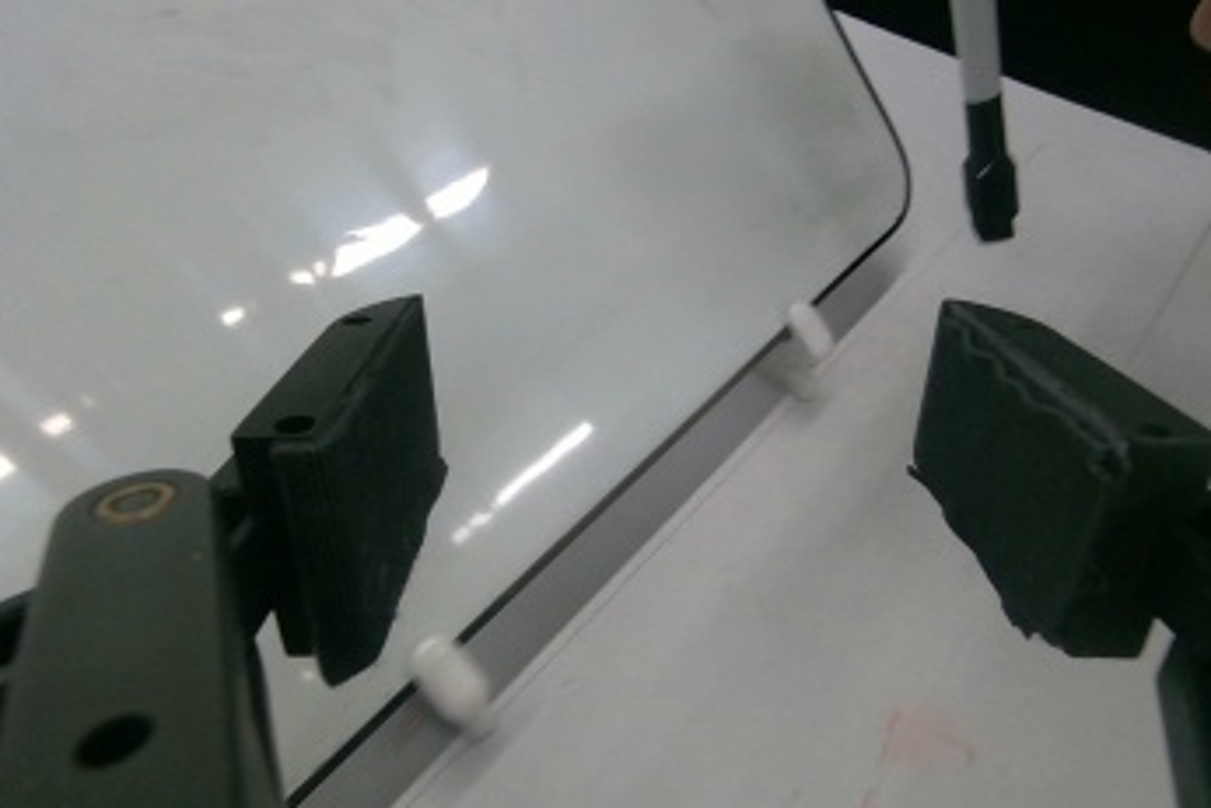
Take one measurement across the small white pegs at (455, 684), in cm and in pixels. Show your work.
Actual size ≈ 1.4 cm
Endpoints: (430, 705), (477, 668)
Size in pixels = √((477 − 430)² + (705 − 668)²) = 60 px
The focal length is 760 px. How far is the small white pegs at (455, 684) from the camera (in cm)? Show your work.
Distance = focal length × actual size ÷ size in pixels = 760 × 1.4 ÷ 60 = 17.7 cm
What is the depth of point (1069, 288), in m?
0.347
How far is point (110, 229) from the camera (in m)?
0.165
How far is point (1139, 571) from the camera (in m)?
0.079
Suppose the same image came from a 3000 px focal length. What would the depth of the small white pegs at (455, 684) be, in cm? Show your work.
Distance = focal length × actual size ÷ size in pixels = 3000 × 1.4 ÷ 60 = 70.0 cm
